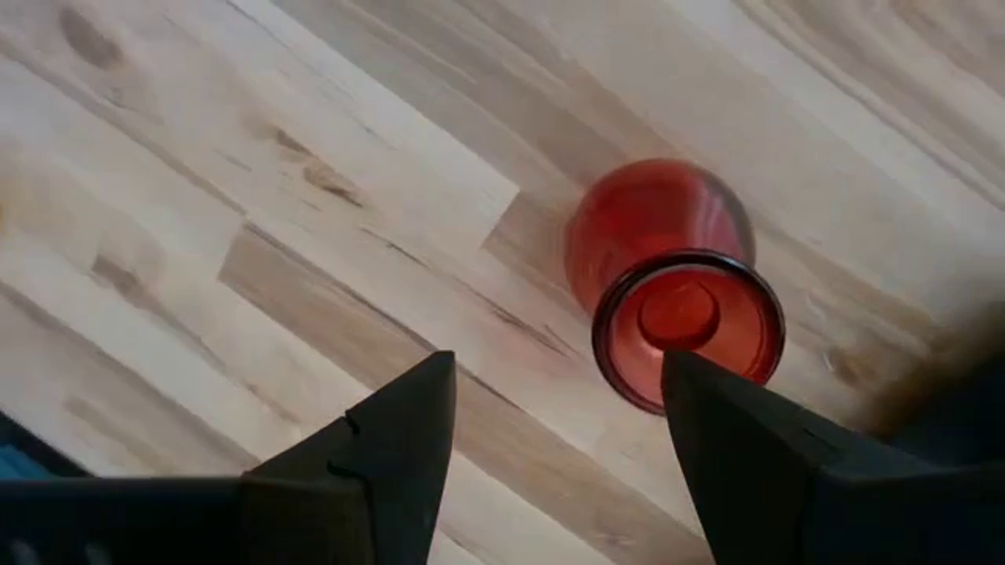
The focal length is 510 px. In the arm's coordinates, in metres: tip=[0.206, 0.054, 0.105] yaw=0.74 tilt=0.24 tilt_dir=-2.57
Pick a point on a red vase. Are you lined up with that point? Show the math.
Red vase: at (668, 258)
Where the gripper would land: (601, 240)
Gap right in the image ≈ 0.020 m
Gap up in the image ≈ 0.019 m (as if seen from straight overhead; perspective puts the point's pixel below the landing spot)
Image right, in the arm's axes = (cos(yaw), sin(yaw)) = (cos(0.74), sin(0.74)) = (0.738, 0.674)
Image up, in the arm's axes = (-sin(yaw), cos(yaw)) = (-0.674, 0.738)
Move = gap right * image right + gap up * image up = 0.020 * (0.738, 0.674) + 0.019 * (-0.674, 0.738) = (0.002, 0.028) m
New position = tip + move = (0.206, 0.054) + (0.002, 0.028) = (0.208, 0.082) m
Length of the move = sqrt(0.002^2 + 0.028^2) = 0.028 m
Lined up (within 0.02 m)? 0.028 >= 0.02, so no
